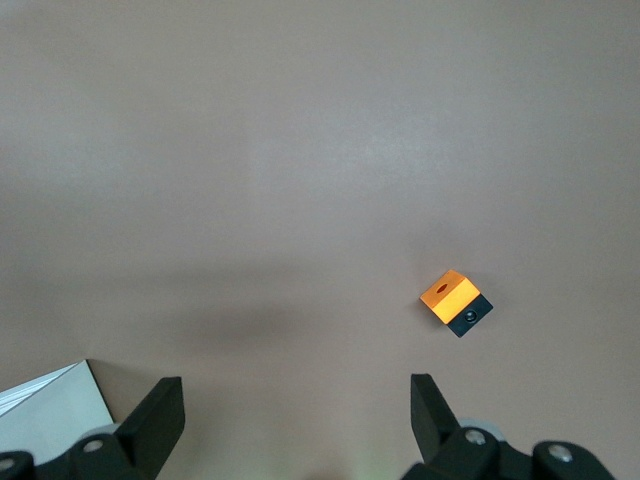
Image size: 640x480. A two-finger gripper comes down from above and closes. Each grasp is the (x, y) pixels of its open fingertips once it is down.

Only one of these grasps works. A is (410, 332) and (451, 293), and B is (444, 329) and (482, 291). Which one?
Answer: B

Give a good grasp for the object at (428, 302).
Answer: [[435, 322], [477, 283]]

